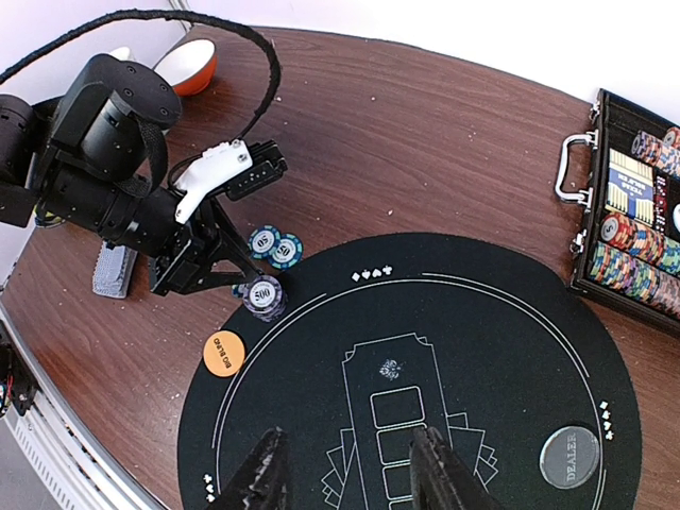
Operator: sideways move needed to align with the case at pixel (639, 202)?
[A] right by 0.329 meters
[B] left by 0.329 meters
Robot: [A]
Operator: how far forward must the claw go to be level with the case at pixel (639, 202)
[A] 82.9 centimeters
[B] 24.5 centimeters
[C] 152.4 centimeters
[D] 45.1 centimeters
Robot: [B]
